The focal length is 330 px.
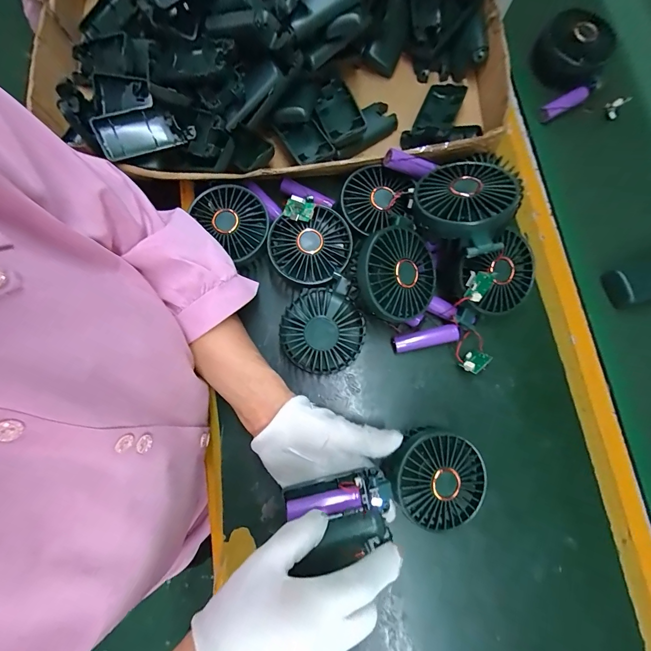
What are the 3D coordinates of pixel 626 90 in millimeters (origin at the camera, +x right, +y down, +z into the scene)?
(367, -287, 406)

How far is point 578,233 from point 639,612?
1.359ft

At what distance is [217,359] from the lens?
31.3cm

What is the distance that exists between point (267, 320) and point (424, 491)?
235mm

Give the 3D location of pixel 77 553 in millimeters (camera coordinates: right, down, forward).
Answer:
(-150, 138, 202)

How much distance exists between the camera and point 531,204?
0.396m

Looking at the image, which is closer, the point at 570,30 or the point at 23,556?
the point at 23,556

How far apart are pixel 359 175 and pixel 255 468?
1.071 feet

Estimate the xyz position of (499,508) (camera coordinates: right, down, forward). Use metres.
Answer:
(0.172, 0.181, 0.329)

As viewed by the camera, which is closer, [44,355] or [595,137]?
[44,355]

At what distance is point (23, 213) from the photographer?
0.202 metres

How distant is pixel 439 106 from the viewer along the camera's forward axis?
0.404 m

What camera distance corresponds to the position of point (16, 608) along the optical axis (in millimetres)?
173

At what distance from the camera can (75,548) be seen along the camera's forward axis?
20.1 cm

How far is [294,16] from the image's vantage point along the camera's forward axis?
1.077 feet

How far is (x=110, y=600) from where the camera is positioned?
214 millimetres

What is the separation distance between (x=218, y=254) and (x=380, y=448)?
9.09 inches

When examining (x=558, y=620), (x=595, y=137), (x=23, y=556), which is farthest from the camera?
(x=595, y=137)

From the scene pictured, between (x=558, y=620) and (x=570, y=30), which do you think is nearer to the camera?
(x=558, y=620)

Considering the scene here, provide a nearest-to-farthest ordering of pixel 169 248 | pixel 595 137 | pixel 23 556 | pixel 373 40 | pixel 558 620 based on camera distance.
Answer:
pixel 23 556
pixel 169 248
pixel 558 620
pixel 373 40
pixel 595 137

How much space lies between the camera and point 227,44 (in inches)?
13.03

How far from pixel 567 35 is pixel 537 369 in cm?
42.7

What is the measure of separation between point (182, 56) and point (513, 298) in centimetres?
43.9
